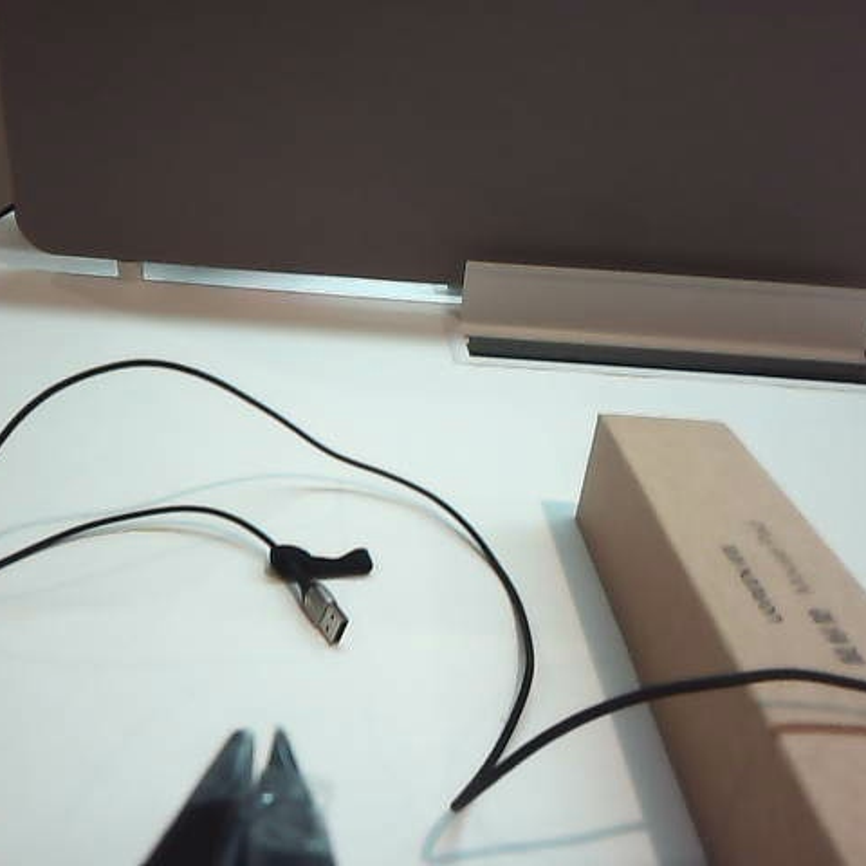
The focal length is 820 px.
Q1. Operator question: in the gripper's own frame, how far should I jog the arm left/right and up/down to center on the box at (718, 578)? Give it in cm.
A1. 14.9 to the right and 11.6 down

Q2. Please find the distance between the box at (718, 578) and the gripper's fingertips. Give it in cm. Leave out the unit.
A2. 26.1

